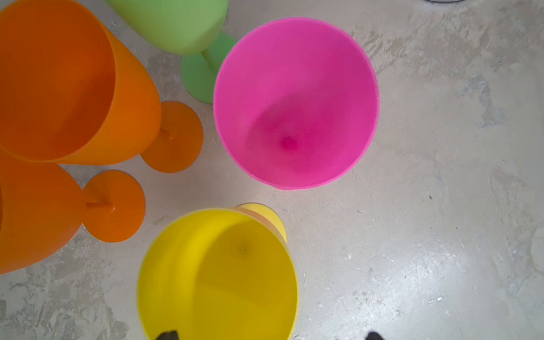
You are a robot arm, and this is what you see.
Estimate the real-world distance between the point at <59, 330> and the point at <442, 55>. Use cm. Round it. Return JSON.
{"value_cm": 51}

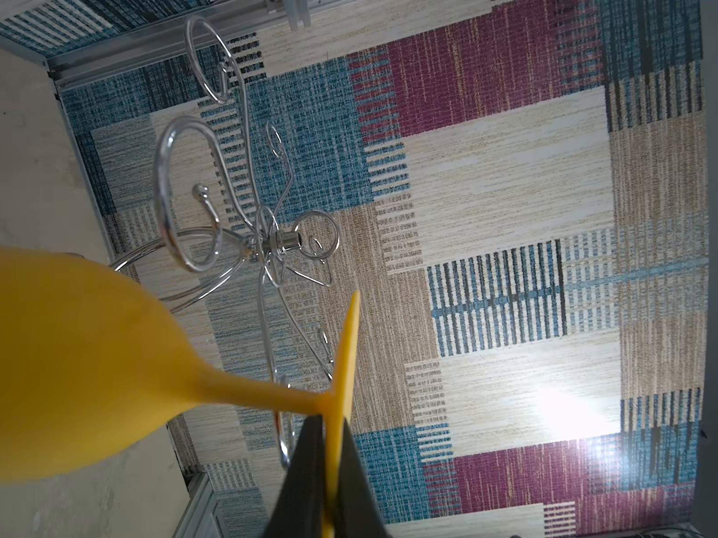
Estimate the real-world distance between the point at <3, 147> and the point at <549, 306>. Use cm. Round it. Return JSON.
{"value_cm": 80}

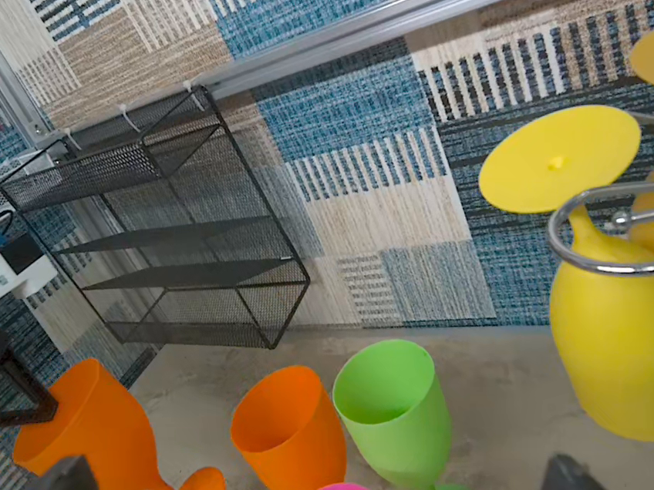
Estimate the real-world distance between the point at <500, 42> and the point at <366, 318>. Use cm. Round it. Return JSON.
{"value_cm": 42}

